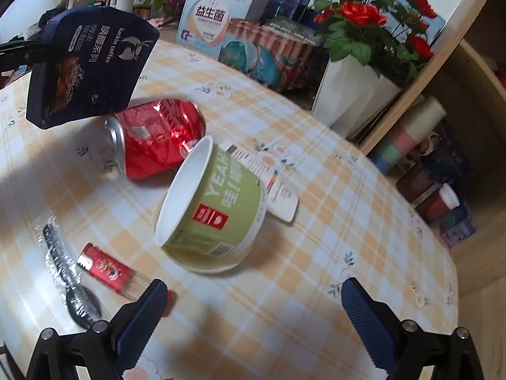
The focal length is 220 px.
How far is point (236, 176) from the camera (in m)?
0.134
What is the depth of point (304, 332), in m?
0.180
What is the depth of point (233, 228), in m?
0.137
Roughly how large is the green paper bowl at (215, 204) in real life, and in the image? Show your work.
Actual size: about 6.7 cm
Opposite edges: (193, 252), (237, 161)
Size in the image = sqrt((237 - 193)^2 + (252 - 161)^2) = 101 px
